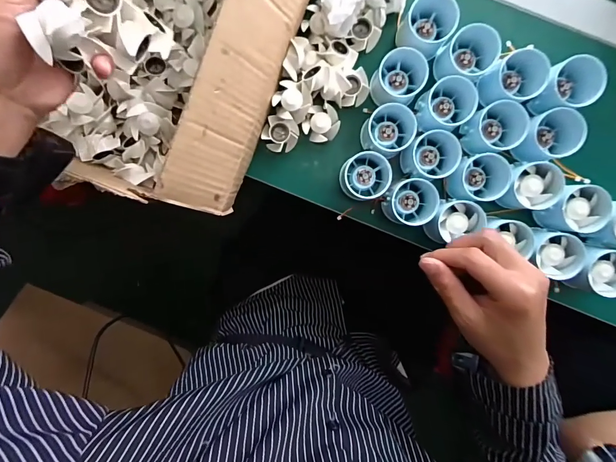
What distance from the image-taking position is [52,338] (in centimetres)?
84.1

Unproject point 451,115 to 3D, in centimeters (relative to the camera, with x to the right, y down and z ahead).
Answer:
(16.4, -13.3, 40.7)

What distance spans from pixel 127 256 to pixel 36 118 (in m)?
1.087

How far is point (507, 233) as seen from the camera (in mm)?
407

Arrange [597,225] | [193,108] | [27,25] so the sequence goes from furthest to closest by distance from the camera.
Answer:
[597,225], [193,108], [27,25]

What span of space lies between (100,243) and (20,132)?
1.045 meters

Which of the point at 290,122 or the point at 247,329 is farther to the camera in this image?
the point at 247,329

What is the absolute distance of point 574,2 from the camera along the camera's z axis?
43.0cm

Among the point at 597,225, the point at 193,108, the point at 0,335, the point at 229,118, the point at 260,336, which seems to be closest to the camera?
the point at 193,108

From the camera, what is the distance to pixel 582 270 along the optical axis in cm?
40.1

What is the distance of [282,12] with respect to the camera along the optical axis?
0.349 m

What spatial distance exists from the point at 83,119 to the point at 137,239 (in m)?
0.949

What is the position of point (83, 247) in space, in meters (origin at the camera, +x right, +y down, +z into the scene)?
(-0.737, 0.055, 1.110)

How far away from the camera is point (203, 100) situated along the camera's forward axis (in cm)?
32.1

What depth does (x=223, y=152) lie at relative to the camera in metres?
0.358

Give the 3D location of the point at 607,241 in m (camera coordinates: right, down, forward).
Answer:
(0.332, 0.011, 0.403)

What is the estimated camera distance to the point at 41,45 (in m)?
0.208

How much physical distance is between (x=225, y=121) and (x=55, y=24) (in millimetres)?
160

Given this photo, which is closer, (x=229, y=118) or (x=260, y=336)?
(x=229, y=118)

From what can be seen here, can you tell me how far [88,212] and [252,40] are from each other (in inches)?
40.26

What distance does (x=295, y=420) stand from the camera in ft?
1.494

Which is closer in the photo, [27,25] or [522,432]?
[27,25]

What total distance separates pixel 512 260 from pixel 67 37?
0.366m
